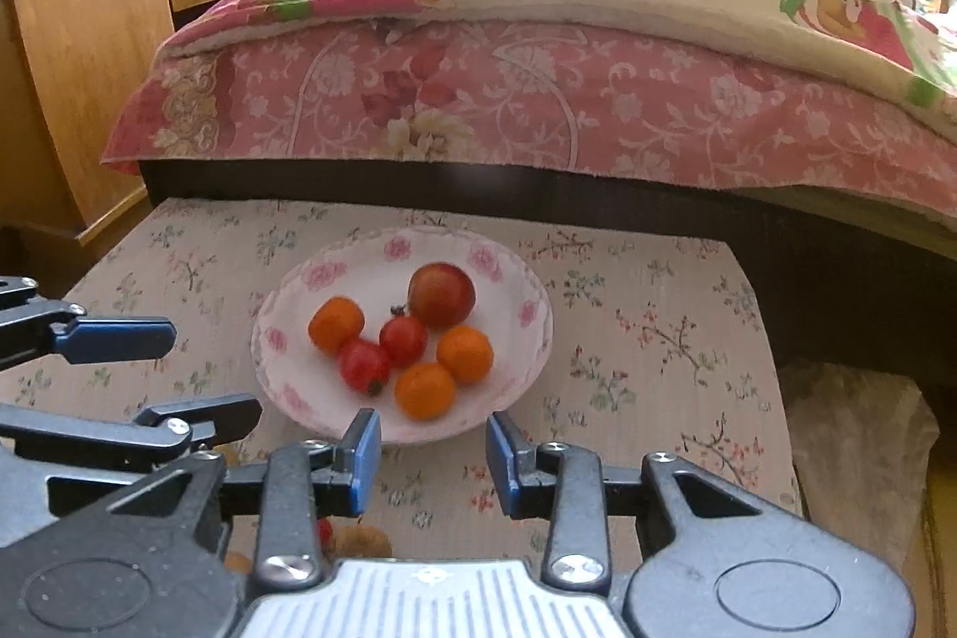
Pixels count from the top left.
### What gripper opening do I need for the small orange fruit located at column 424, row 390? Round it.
The span of the small orange fruit located at column 424, row 390 from edge to edge is 3 cm.

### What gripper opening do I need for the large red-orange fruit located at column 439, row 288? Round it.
The span of the large red-orange fruit located at column 439, row 288 from edge to edge is 4 cm.

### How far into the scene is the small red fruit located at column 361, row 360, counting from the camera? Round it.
The small red fruit located at column 361, row 360 sits 27 cm from the camera.

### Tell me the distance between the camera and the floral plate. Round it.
The distance between the lens and the floral plate is 35 cm.

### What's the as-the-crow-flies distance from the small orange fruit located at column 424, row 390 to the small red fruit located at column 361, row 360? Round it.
The estimated distance from the small red fruit located at column 361, row 360 to the small orange fruit located at column 424, row 390 is 4 cm.

